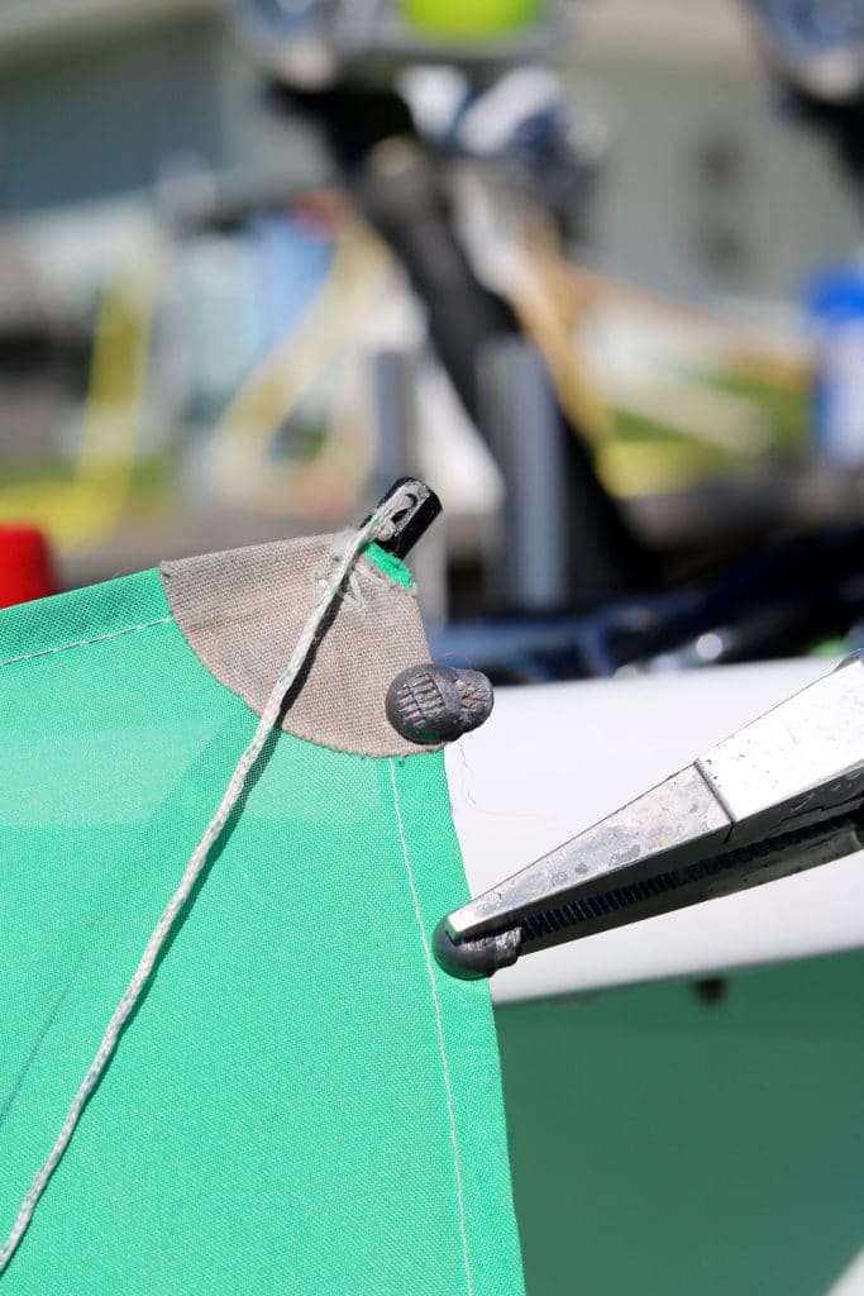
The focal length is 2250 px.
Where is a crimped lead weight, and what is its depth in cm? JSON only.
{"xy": [438, 703], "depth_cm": 26.3}
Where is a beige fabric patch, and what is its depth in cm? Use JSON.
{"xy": [273, 618], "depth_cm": 26.4}
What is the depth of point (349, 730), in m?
0.265
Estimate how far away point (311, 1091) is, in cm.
25.7
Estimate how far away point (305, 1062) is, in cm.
25.7
